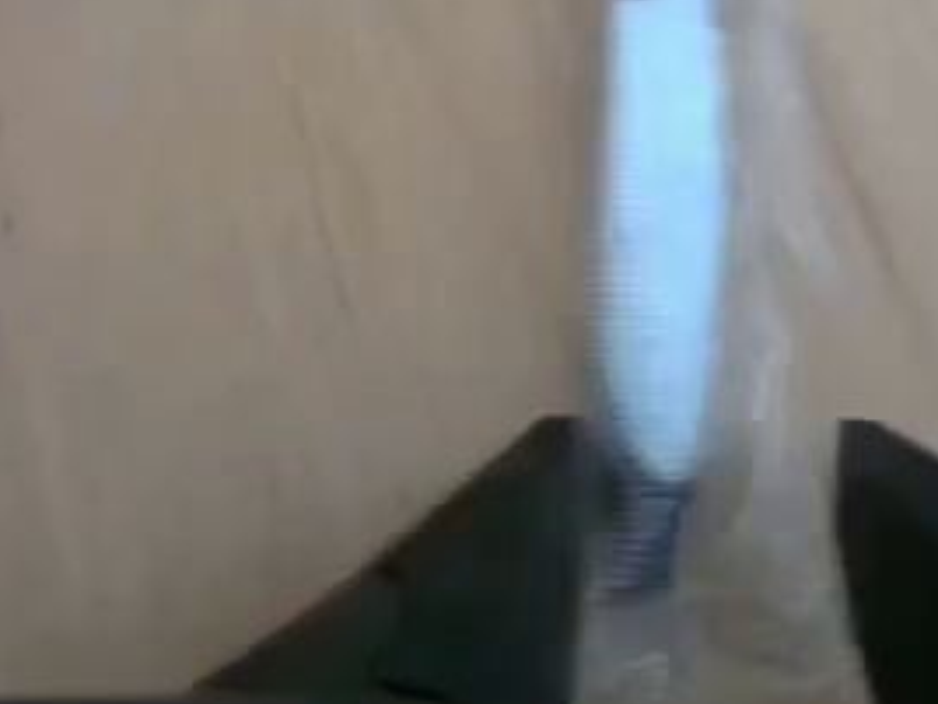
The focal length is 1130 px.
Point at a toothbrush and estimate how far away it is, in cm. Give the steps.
Pixel: (666, 201)
Opposite edges: (605, 115), (724, 119)
Apparent size = sqrt((724 - 605)**2 + (119 - 115)**2) = 119 px
Actual size ~ 1.1 cm
Depth = focal length * actual size / apparent size = 1130 * 1.1 / 119 = 10.4 cm
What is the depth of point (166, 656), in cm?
7.6
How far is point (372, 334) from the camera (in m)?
0.10
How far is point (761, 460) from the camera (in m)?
0.10
